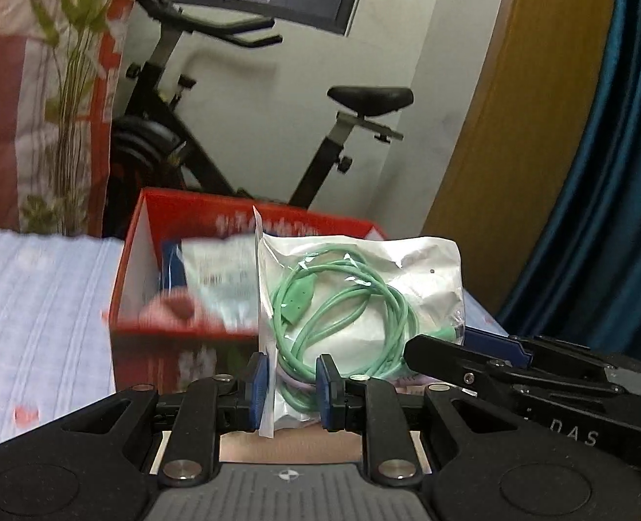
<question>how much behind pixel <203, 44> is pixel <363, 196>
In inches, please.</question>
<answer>Just about 12.3 inches.</answer>
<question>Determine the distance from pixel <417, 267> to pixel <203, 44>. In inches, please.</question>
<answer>Roughly 49.9 inches.</answer>
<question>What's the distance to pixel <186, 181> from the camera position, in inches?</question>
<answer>I'd say 42.3 inches.</answer>
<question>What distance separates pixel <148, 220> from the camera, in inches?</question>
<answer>Estimated at 15.1 inches.</answer>
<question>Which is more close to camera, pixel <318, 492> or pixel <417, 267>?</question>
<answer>Pixel <318, 492> is in front.</answer>
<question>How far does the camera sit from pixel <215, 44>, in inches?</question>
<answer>I'd estimate 43.1 inches.</answer>
